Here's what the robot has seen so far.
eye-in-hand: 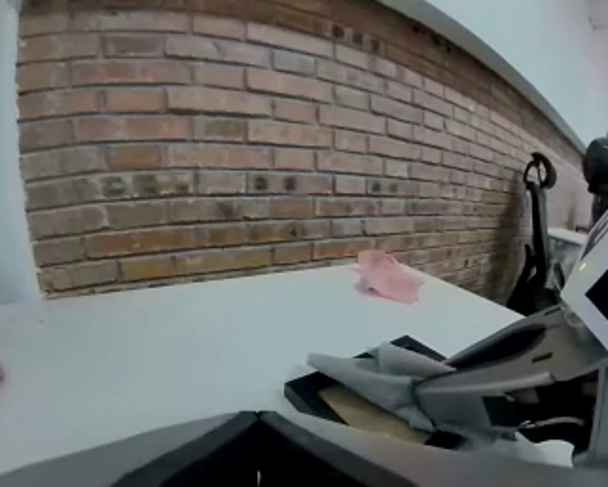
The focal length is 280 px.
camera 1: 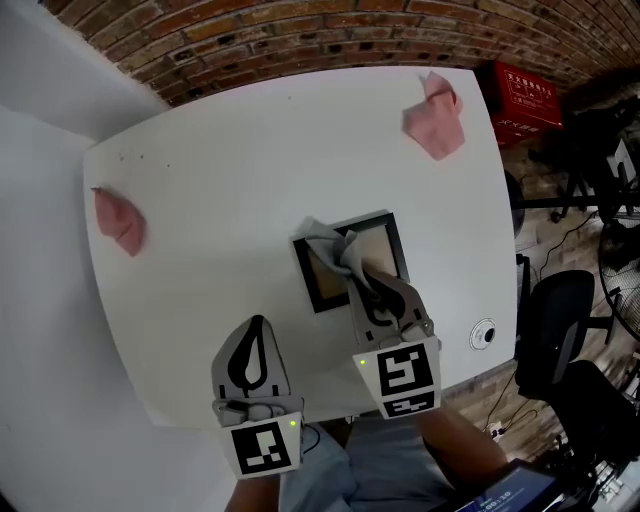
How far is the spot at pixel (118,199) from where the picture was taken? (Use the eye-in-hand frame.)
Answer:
Roughly 49.5 centimetres.
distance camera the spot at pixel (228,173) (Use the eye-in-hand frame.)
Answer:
Roughly 60.8 centimetres.
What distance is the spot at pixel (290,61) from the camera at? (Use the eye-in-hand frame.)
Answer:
Roughly 63.1 centimetres.
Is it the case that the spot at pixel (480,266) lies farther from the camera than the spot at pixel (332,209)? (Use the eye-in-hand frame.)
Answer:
Yes.
